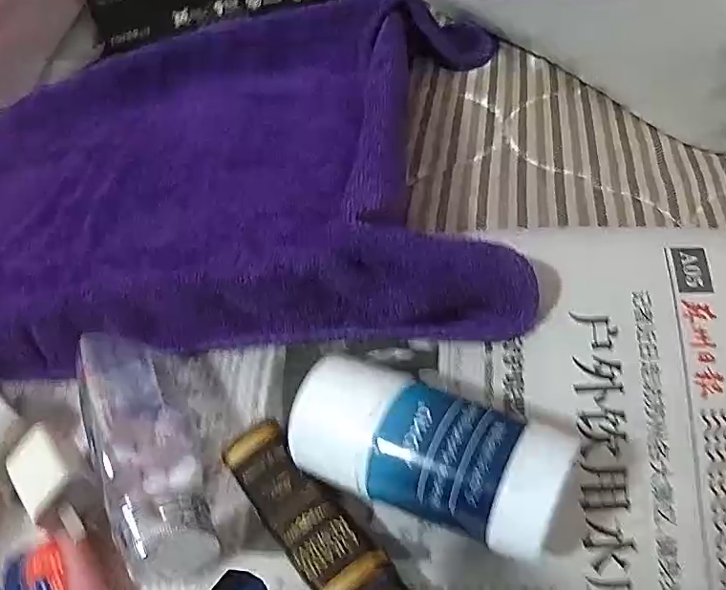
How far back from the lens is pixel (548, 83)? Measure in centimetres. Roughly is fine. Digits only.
29
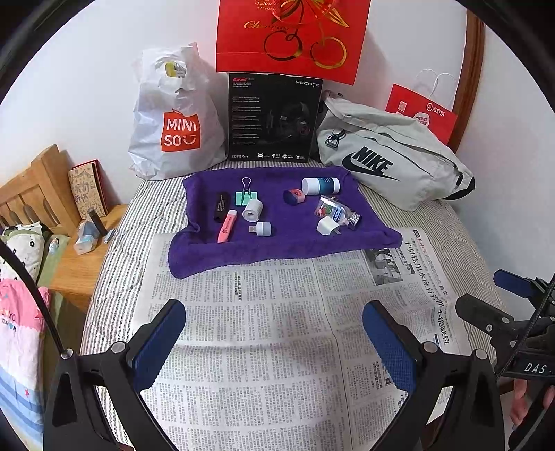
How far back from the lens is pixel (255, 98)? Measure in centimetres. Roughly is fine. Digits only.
40
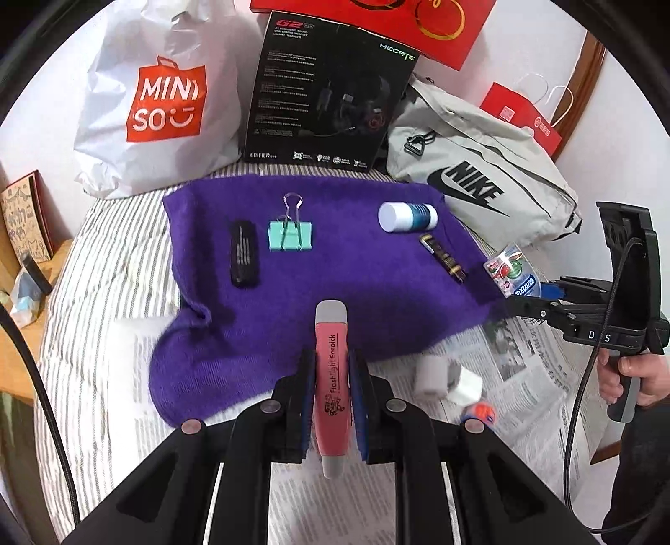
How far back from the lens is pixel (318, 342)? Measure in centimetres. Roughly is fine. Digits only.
12
